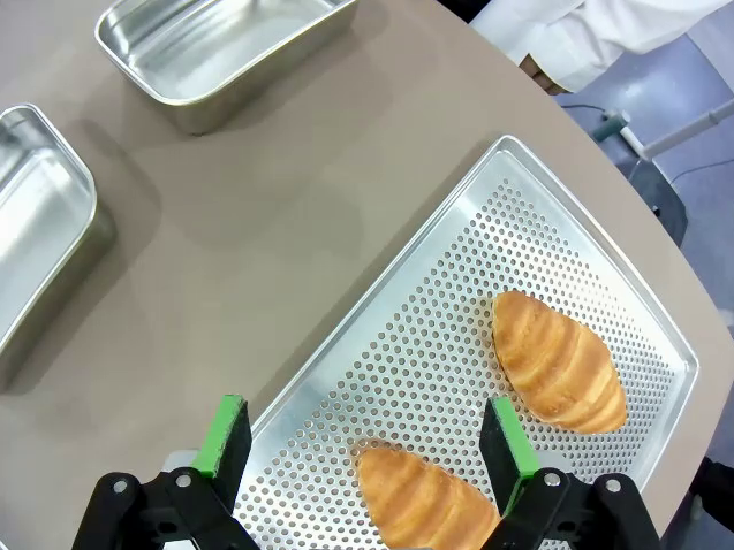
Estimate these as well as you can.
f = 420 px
Tell me the distance from the camera to point x=636, y=89. [cm] Round it. Write numbers in words.

One hundred sixty-two centimetres.

Say the depth of point x=661, y=326. [cm] Round it. Write numbers in words.

Thirty-two centimetres.

What's the camera depth reading for point x=167, y=224 (cm)? Round it. Write numbers in words.

Twenty-five centimetres.

Depth reading at point x=418, y=314 (cm)? Round it. Write numbers in words.

Twenty-seven centimetres.

how far away is point x=565, y=259 from the camera in this shot
[cm] Round it. Write numbers in words.

Thirty-one centimetres.

Hey, which is nearer the camera, point x=205, y=289 or point x=658, y=62?

Point x=205, y=289.

